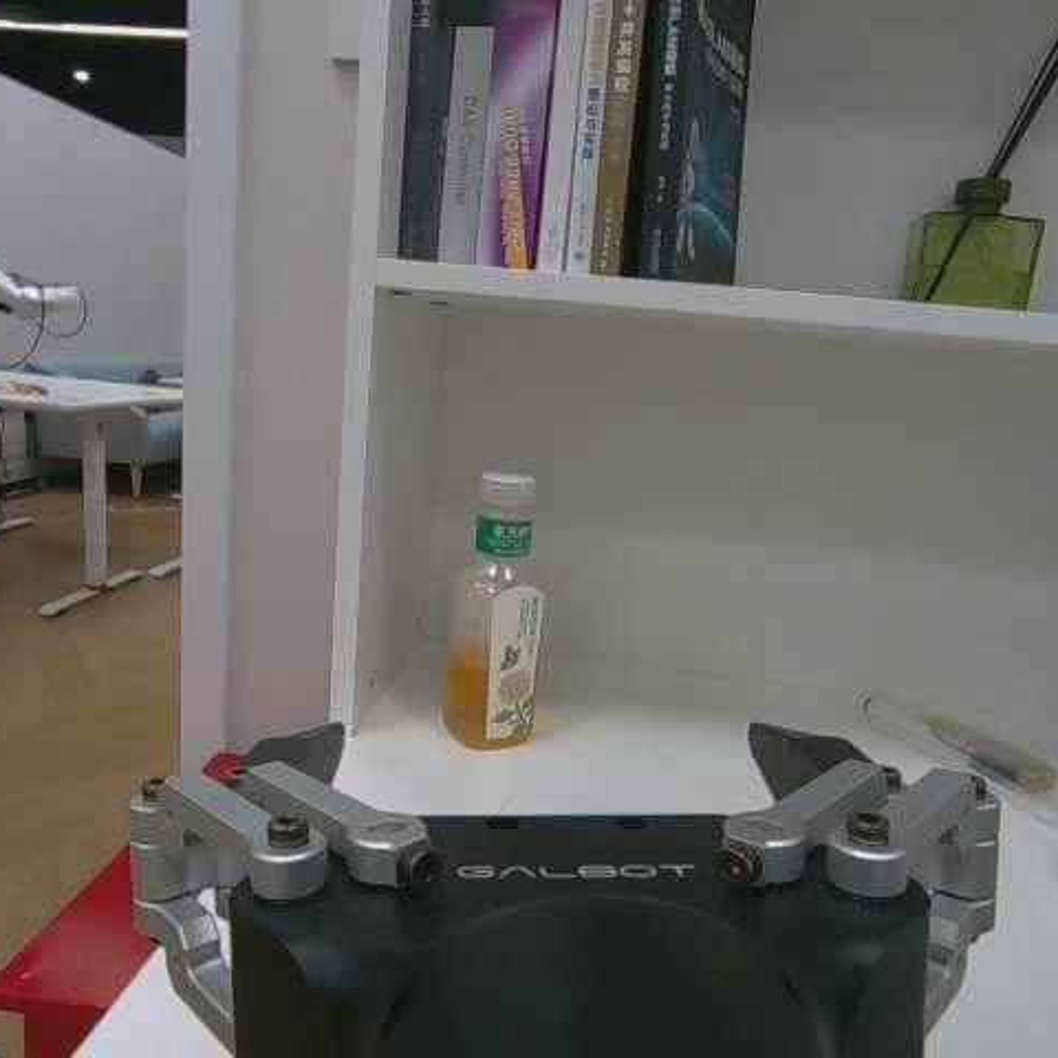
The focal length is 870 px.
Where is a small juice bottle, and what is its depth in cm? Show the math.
Location: (494, 616)
Endpoints: (485, 748), (511, 474)
Size in the image = √((511 - 485)² + (748 - 474)²) = 275 px
Actual size ≈ 20.6 cm
Distance from the camera = focal length · actual size / size in the image = 870 · 20.6 / 275 = 65.2 cm
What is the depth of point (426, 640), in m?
0.871
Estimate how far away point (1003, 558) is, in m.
0.789
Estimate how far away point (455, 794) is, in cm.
58.3
